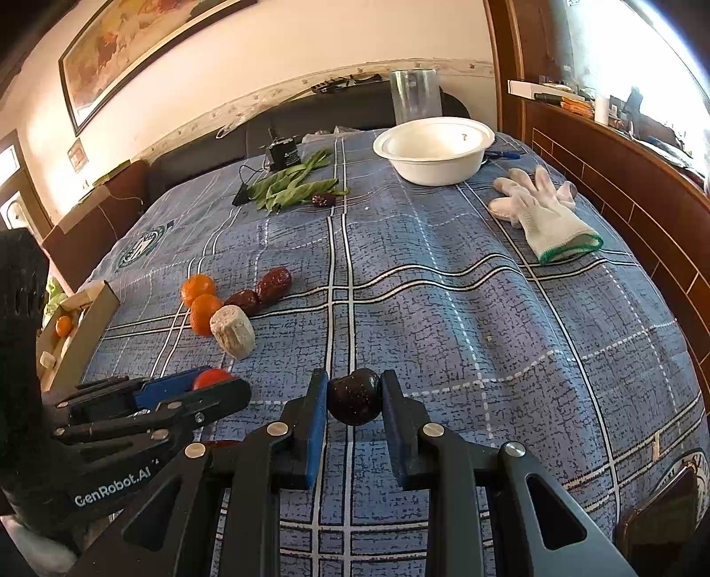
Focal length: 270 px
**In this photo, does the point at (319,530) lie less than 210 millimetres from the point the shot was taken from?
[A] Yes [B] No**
A

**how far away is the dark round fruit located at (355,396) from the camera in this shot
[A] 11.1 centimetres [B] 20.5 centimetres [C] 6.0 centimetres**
A

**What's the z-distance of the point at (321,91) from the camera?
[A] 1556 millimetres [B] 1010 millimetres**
B

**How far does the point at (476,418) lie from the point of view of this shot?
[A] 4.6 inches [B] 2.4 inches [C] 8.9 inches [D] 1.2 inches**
A

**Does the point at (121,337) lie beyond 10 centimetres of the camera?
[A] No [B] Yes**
B

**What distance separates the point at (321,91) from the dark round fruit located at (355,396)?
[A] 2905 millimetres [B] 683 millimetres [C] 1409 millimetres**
C

